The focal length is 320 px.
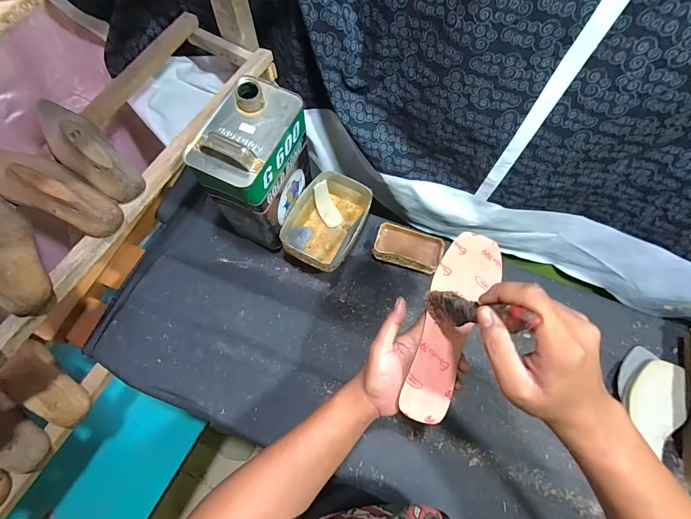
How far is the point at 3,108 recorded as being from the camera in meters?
0.713

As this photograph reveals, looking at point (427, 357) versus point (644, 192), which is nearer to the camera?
point (427, 357)

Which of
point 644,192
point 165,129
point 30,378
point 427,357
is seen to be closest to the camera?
point 427,357

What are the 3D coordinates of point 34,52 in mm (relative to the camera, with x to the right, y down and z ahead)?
(-694, -462, 723)

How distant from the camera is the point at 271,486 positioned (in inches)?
13.24

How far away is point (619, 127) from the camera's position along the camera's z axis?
1.676 ft

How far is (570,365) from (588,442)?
0.080 m

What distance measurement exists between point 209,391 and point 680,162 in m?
0.884

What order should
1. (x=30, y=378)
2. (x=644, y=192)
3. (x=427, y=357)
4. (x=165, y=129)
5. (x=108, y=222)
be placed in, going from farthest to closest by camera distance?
(x=165, y=129) > (x=644, y=192) > (x=30, y=378) > (x=108, y=222) > (x=427, y=357)

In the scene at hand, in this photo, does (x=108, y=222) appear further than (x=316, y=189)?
No

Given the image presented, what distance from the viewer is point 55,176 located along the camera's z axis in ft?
1.387

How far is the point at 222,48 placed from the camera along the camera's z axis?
638 millimetres

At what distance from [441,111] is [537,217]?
39.0 centimetres

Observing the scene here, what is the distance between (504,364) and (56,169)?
601 mm

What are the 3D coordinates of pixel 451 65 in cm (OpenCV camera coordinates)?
(16.7, -30.5, 51.1)

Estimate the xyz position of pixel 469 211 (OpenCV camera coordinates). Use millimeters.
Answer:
(311, -119, 814)

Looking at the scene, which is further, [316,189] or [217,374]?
[316,189]

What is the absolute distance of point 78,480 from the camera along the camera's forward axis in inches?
29.07

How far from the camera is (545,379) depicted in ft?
0.781

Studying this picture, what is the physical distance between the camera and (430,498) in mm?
495

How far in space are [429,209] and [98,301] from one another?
2.464 ft

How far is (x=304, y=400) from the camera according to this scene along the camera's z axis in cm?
54.6

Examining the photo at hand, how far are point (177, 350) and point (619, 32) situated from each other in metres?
0.798
